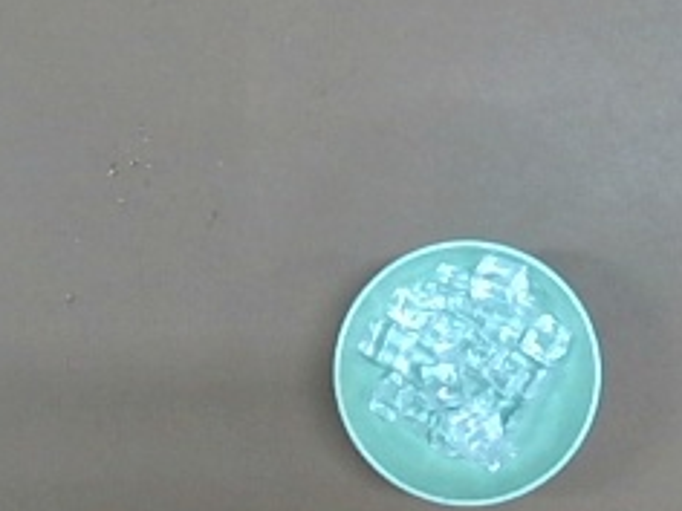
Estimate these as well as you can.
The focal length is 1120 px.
Scanning the photo from its left edge to its right, does the centre come before or after the bowl at pixel (466, 376)? Answer: before
With pixel columns counted from the left edge, is the bowl at pixel (466, 376)'s column minus the centre column positive or negative? Answer: positive
